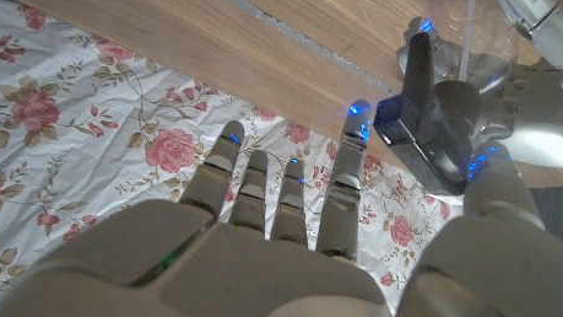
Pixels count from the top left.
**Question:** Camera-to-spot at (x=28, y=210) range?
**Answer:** 47.2 centimeters

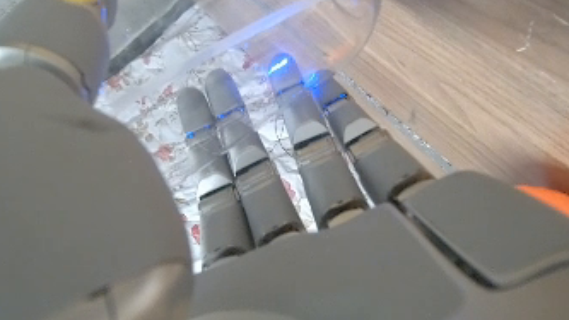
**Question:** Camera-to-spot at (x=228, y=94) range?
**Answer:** 12.7 centimeters

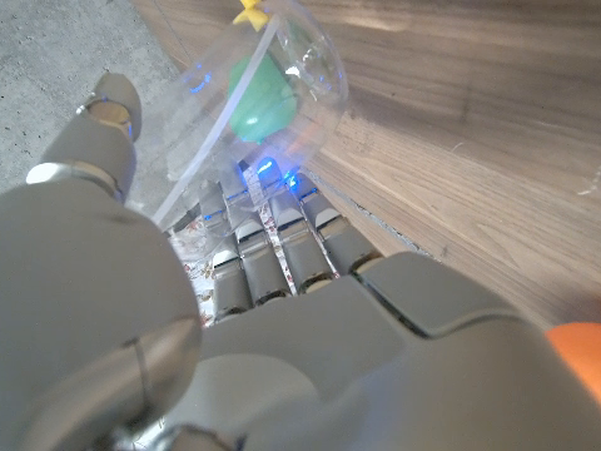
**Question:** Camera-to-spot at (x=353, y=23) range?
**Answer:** 17.3 centimeters

